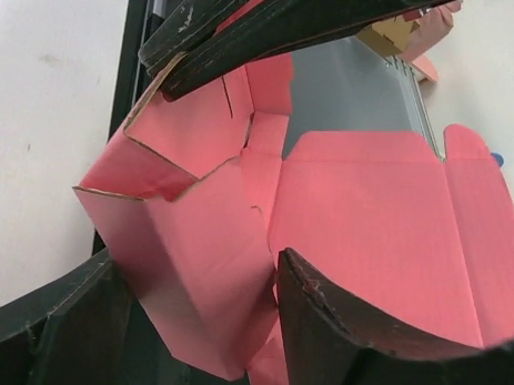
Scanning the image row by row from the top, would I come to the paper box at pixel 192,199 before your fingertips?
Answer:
yes
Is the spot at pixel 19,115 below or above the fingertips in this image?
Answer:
above
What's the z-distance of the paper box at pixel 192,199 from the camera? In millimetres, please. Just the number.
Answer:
109
